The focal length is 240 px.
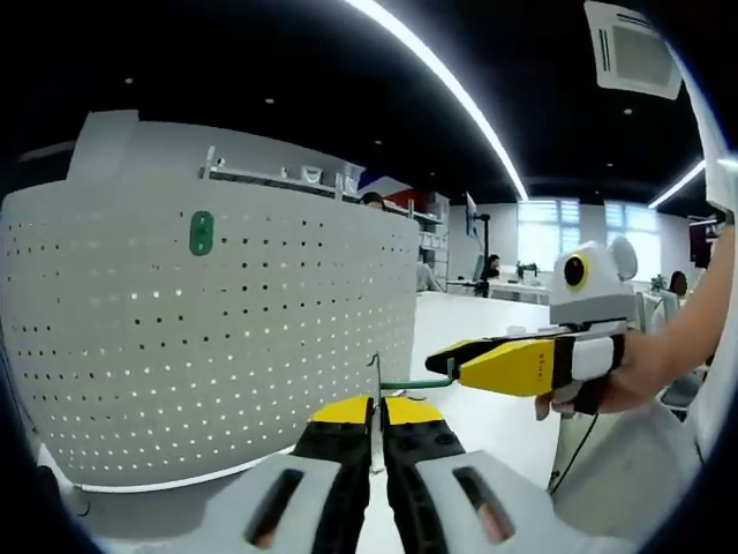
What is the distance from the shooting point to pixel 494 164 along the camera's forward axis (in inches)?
138.05

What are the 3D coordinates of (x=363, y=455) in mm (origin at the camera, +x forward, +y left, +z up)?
(62, 3, -53)

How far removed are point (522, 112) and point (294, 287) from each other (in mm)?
3349

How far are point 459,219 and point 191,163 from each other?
5.29 meters

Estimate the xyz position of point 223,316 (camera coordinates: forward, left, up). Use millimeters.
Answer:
(226, 160, -38)

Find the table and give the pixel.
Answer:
(496,398)

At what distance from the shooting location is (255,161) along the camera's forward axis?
7.959 feet

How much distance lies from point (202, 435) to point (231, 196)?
283 mm

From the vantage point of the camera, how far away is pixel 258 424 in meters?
0.26

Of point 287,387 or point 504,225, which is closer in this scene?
point 287,387

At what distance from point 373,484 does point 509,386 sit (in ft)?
0.90

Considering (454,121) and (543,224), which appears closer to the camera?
(454,121)

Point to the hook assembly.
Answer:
(399, 384)

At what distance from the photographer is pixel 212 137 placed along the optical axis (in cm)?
197.2

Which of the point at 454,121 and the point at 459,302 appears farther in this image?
the point at 454,121

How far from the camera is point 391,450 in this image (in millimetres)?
61

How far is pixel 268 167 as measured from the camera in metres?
2.56

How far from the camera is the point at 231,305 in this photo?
232mm

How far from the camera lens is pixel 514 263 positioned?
496.9cm

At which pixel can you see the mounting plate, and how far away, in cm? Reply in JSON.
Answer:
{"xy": [231, 335], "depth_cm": 23.4}
